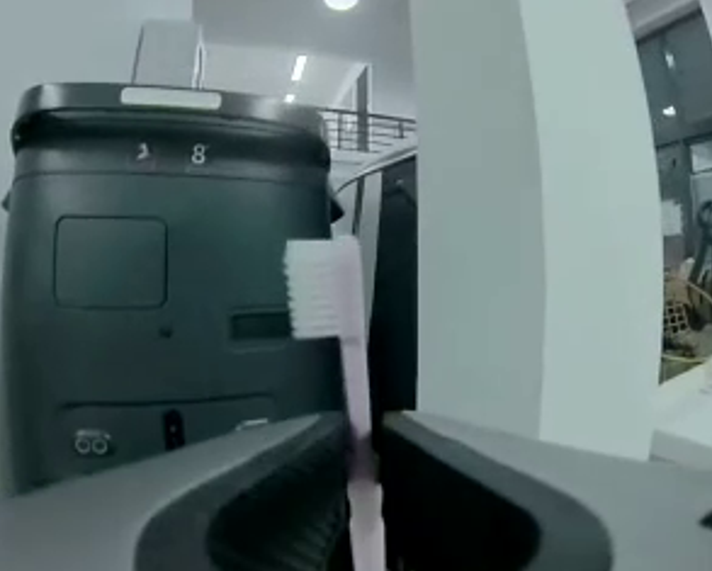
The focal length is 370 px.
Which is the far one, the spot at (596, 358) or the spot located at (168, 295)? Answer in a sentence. As for the spot at (596, 358) and the spot located at (168, 295), the farther away is the spot located at (168, 295).
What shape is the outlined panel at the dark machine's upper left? square with rounded corners
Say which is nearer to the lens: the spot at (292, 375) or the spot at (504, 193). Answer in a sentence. Of the two, the spot at (292, 375) and the spot at (504, 193), the one nearest the camera is the spot at (504, 193).
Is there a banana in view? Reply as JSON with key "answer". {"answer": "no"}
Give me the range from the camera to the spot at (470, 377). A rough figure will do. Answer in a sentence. The spot at (470, 377) has a depth from the camera of 40 centimeters.
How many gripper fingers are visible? two fingers
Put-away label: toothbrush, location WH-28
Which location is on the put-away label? The label gives the location WH-28.
